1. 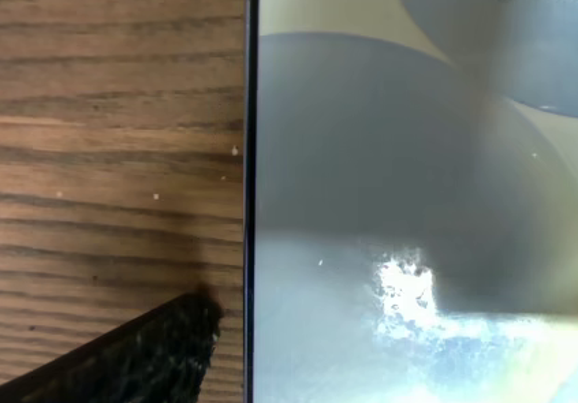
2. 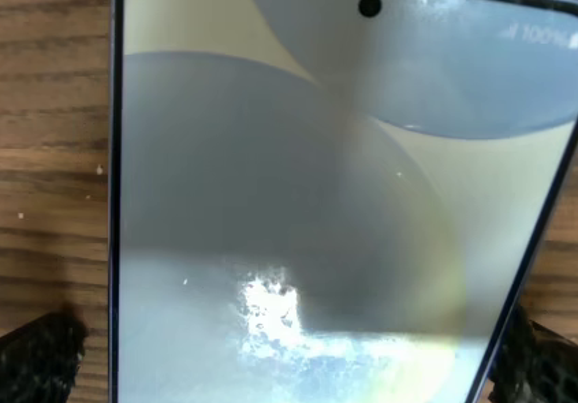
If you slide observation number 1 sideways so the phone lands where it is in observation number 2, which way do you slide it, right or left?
Left.
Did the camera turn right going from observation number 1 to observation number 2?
Yes.
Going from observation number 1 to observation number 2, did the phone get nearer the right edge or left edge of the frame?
Left edge.
